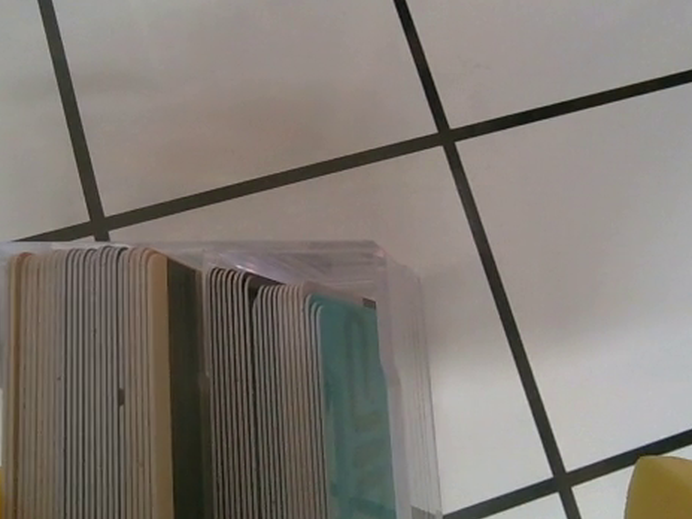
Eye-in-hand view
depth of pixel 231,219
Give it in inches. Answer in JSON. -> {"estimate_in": 6.3}
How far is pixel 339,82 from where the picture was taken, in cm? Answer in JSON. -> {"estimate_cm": 17.1}
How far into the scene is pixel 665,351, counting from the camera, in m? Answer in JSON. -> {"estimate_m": 0.167}
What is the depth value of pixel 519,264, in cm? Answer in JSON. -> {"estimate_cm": 16.7}
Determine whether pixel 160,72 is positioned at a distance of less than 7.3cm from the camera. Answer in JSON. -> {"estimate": false}
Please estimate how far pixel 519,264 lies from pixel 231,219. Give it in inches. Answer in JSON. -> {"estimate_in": 3.2}
